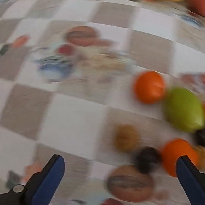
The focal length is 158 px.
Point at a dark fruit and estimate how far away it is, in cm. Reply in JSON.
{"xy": [147, 158], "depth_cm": 13.8}
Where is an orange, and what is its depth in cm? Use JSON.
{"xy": [174, 152], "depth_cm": 13.1}
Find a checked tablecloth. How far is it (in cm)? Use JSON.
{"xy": [75, 111], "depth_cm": 16.9}
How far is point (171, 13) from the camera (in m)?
0.226
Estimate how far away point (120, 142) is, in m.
0.143
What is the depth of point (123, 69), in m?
0.187
